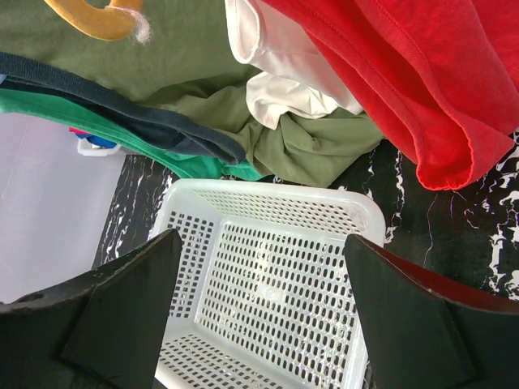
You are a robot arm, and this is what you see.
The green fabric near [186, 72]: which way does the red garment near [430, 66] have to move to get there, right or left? left
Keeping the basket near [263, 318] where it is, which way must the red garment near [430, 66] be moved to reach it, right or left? left
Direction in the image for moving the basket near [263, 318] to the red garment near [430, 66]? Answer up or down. up
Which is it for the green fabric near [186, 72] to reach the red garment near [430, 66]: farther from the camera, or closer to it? closer
